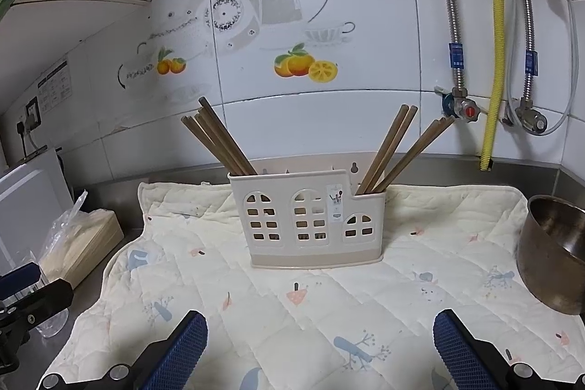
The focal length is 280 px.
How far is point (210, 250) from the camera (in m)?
0.45
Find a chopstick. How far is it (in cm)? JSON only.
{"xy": [439, 126], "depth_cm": 25.4}
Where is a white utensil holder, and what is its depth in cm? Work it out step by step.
Pixel: (297, 219)
Opposite edges: (242, 224), (383, 215)
Size in pixels = sqrt((383 - 242)^2 + (224 - 215)^2) = 141 px
Physical size ≈ 18.7 cm
Distance from the camera = focal length * physical size / size in pixels = 280 * 18.7 / 141 = 37.1 cm
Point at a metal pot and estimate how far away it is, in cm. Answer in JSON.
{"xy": [556, 227], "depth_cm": 33.8}
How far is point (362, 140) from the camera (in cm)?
44.9
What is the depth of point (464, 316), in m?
0.29
